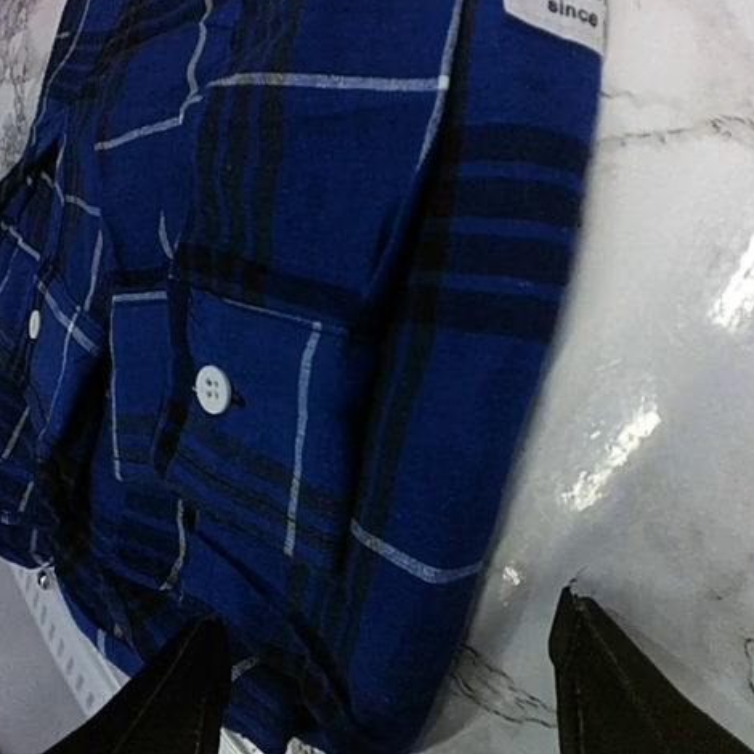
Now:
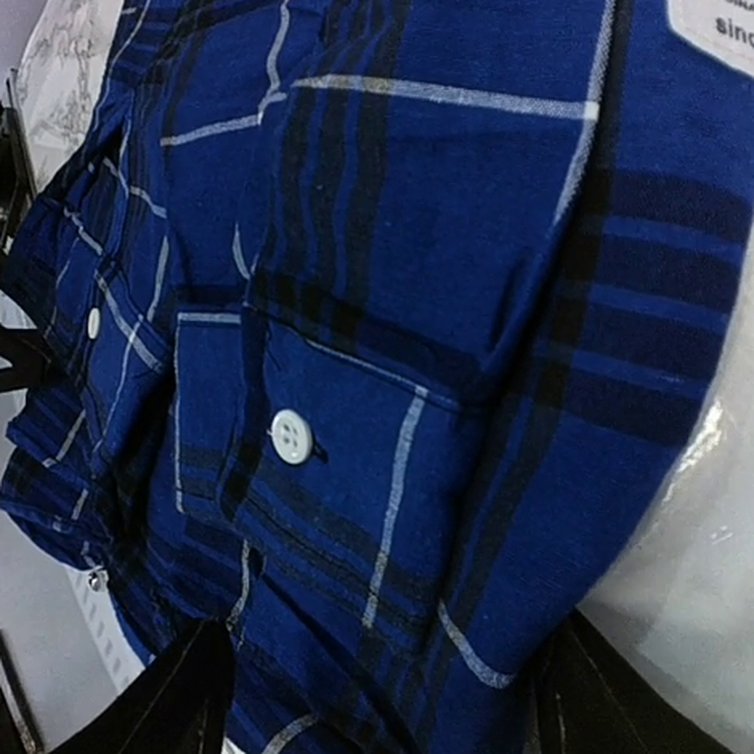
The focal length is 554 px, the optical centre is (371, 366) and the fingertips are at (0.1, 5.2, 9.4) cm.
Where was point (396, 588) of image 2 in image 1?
[309, 508]
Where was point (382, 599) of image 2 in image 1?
[299, 523]
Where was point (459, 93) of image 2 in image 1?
[340, 80]
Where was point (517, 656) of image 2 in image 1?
[436, 546]
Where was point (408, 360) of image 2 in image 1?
[305, 302]
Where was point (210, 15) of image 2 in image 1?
[138, 34]
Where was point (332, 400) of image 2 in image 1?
[246, 347]
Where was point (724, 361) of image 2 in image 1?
[577, 275]
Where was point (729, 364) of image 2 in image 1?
[582, 278]
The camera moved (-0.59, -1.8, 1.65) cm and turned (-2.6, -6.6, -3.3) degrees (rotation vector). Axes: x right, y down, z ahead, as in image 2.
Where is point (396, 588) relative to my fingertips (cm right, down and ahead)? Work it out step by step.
Match in image 1: (309, 508)
Lens distortion: small
With the camera's turn undone = (309, 508) rotated by (2.6, 6.6, 3.3) degrees = (366, 479)
Shift in y = 479 − 588 = -109 px
Pixels from centre = 479 − 366 = 113 px
Depth = (focal length × move down − pixels from centre × move ahead) ÷ shift = (554 × (-1.8) − 113 × 1.65) ÷ (-109) = (-997.2 − 186.45) ÷ (-109) = -1183.65 ÷ (-109) = 10.9 cm
Right of the camera ≈ 0.5 cm
Down from the camera ≈ 4.6 cm
Offset = (right, down, depth) − fingertips = (0.5, 4.6, 10.9) − (0.1, 5.2, 9.4) = (0.4, -0.6, 1.5) cm
If I closed now, would that point be between the fingertips? no
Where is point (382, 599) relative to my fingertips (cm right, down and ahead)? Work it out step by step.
Match in image 1: (299, 523)
Lens distortion: small
With the camera's turn undone = (299, 523) rotated by (2.6, 6.6, 3.3) degrees = (356, 492)
Shift in y = 492 − 599 = -107 px
Pixels from centre = 492 − 366 = 126 px
Depth = (focal length × move down − pixels from centre × move ahead) ÷ shift = (554 × (-1.8) − 126 × 1.65) ÷ (-107) = (-997.2 − 207.9) ÷ (-107) = -1205.1 ÷ (-107) = 11.3 cm
Right of the camera ≈ 0.2 cm
Down from the camera ≈ 5.0 cm
Offset = (right, down, depth) − fingertips = (0.2, 5.0, 11.3) − (0.1, 5.2, 9.4) = (0.1, -0.2, 1.9) cm
If I closed now, would that point be between the fingertips? no
